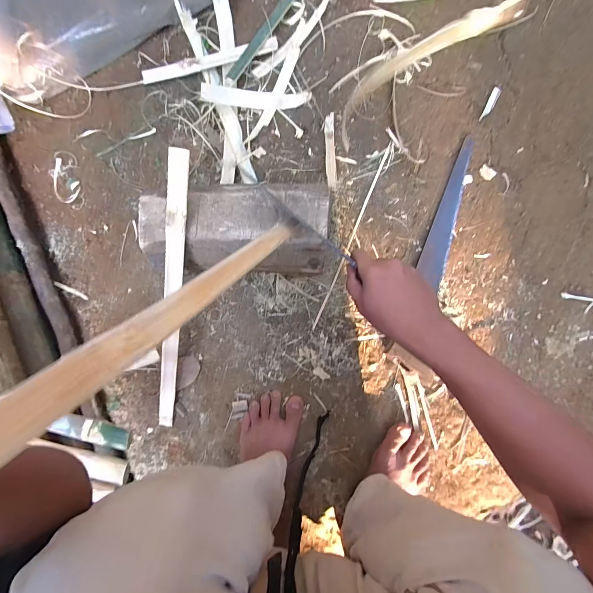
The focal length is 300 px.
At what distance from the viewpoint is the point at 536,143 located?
0.524 m

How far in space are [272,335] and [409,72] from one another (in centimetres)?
52.1

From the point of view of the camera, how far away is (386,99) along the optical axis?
0.539 meters

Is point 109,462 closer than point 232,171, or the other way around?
point 109,462

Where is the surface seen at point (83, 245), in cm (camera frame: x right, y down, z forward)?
(-41.4, -10.0, 59.2)

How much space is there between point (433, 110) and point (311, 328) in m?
0.444

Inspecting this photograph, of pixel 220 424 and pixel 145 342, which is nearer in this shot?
pixel 145 342

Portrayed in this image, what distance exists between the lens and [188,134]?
569mm

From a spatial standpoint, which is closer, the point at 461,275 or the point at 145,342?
the point at 145,342

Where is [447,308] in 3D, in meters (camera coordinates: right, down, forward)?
(0.272, 0.022, 0.549)

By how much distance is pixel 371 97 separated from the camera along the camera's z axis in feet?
1.779

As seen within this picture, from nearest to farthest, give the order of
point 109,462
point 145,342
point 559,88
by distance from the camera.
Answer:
point 145,342, point 109,462, point 559,88

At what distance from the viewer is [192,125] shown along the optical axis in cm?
56.3

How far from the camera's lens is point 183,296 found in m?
0.216

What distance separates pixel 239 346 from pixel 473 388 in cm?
39.5

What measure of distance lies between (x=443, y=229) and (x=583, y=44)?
0.399m

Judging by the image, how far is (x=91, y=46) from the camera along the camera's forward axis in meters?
0.530

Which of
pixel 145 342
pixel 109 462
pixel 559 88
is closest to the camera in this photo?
pixel 145 342

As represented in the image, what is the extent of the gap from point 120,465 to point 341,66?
72.9 centimetres

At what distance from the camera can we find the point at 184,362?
58.1 cm

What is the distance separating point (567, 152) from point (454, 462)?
57.6 centimetres

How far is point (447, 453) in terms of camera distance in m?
0.542

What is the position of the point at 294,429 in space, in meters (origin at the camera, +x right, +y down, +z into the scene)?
(-0.004, 0.235, 0.536)
